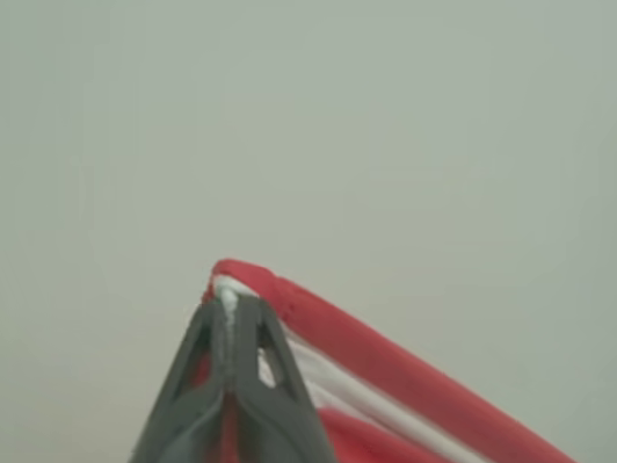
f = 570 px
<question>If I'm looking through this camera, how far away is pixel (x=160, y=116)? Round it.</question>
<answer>Its depth is about 39 cm.</answer>
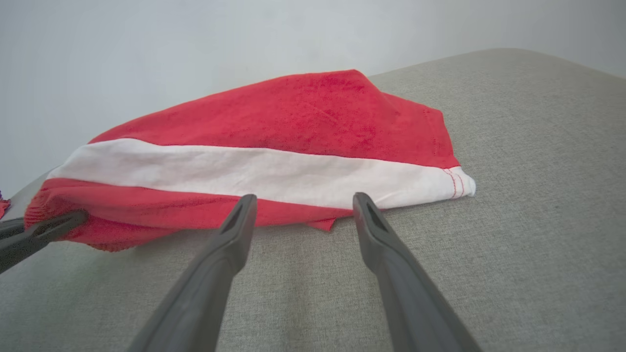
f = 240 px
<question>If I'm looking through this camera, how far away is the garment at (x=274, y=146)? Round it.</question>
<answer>Its depth is about 18 cm.</answer>
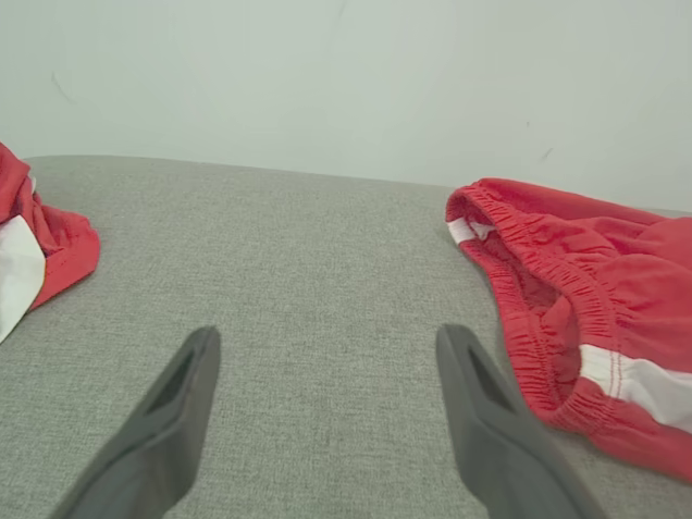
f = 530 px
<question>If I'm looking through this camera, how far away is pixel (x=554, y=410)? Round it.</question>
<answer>Its depth is about 23 cm.</answer>
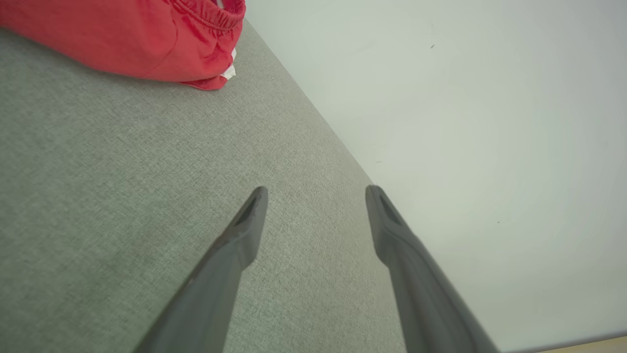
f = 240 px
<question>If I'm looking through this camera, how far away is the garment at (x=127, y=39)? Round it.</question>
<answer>Its depth is about 14 cm.</answer>
